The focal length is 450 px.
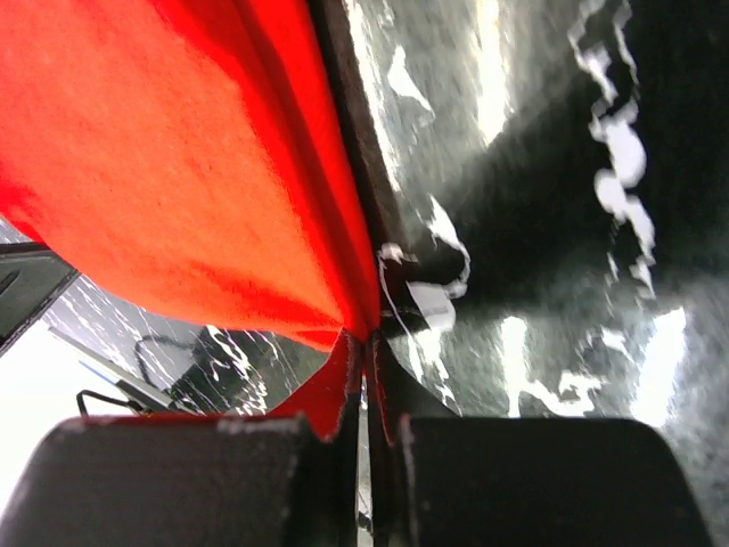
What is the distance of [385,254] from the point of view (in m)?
0.122

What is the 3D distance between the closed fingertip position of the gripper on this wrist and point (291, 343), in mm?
59

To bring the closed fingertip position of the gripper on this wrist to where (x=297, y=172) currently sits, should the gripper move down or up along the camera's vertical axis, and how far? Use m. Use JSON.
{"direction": "up", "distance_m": 0.044}

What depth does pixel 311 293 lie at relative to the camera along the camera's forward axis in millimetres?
139

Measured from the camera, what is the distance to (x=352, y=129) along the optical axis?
0.100 metres

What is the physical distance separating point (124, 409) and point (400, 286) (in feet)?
2.018

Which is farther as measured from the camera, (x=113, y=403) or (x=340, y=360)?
(x=113, y=403)

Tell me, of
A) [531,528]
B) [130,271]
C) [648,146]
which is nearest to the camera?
[531,528]

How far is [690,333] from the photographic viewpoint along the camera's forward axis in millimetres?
86

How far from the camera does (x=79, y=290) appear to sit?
0.373 m

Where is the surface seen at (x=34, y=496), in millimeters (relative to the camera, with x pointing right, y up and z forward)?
(-23, -15, 30)

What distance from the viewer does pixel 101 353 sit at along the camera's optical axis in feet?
1.795

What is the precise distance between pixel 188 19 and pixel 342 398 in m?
0.082

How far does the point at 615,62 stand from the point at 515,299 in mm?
56

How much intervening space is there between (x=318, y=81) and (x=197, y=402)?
0.385 m

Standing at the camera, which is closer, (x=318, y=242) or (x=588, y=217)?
(x=588, y=217)

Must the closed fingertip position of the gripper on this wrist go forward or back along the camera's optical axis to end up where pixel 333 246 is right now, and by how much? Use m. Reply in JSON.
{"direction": "back", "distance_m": 0.031}

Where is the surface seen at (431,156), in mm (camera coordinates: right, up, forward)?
(13, 25, 93)

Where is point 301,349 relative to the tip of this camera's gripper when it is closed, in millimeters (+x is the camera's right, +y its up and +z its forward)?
(-28, -12, 47)

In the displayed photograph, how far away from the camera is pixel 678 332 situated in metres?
0.088

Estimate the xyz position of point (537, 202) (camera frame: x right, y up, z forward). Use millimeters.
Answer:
(33, 15, 87)

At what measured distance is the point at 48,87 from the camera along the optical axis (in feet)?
0.442

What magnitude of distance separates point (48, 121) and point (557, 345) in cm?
17.4

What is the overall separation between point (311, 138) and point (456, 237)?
1.57 inches

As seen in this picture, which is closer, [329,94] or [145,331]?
[329,94]

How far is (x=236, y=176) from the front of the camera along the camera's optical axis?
11.8cm

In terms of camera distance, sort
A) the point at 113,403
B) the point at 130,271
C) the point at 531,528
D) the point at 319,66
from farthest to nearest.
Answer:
the point at 113,403 > the point at 130,271 > the point at 319,66 > the point at 531,528
